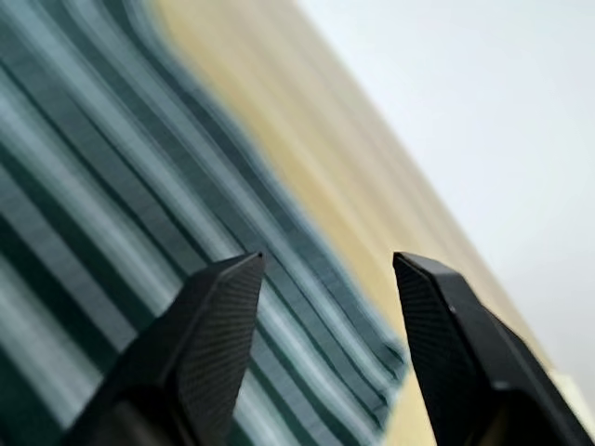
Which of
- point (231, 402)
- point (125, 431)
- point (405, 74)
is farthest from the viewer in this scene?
point (405, 74)

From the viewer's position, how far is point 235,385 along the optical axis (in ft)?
0.251

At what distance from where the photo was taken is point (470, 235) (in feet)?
1.779

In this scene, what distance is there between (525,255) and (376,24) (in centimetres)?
47.9

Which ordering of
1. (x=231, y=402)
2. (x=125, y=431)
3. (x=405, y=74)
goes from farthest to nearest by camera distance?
(x=405, y=74) > (x=231, y=402) > (x=125, y=431)

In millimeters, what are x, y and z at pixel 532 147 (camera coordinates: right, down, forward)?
(376, -146, 454)

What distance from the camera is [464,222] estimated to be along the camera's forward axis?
537 mm

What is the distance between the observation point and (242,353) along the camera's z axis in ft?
0.267

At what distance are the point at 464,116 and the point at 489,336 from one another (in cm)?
51.5

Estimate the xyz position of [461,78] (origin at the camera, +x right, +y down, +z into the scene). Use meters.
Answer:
(0.254, -0.249, 0.441)

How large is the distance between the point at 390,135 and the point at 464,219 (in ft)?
0.697

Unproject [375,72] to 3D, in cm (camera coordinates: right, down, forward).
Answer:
(12.6, -27.5, 47.0)

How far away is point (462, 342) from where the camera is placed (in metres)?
0.057

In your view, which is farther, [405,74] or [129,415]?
[405,74]

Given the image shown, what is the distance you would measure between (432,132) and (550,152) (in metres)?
0.183

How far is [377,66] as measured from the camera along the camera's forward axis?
0.465 m

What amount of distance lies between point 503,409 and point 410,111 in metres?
0.518

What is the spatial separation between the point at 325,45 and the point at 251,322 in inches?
20.11

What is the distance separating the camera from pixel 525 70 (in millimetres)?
413

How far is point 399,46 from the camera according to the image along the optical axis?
44.5 cm

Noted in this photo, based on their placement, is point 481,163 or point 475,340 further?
point 481,163

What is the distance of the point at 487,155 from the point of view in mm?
478
